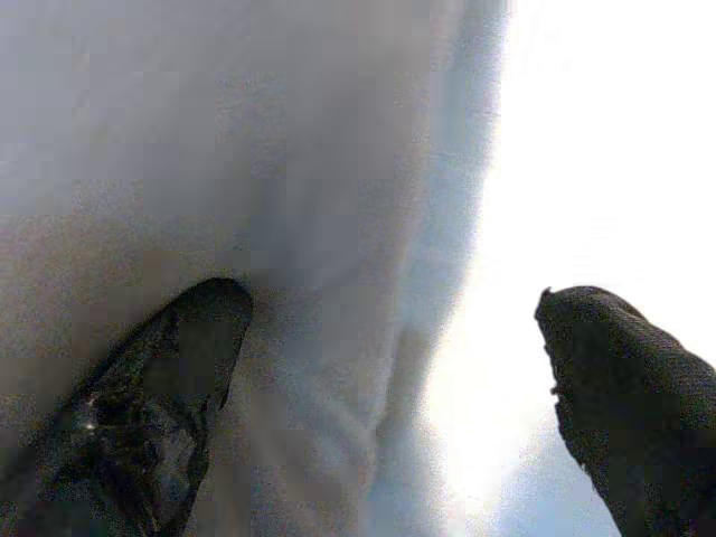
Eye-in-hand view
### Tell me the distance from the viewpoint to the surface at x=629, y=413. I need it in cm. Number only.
7.2

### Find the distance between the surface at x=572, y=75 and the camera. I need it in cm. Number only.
17.9

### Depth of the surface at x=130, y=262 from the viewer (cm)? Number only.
7.3

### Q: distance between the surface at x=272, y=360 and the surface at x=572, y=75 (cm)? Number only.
15.9

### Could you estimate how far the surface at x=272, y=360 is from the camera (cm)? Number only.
11.2

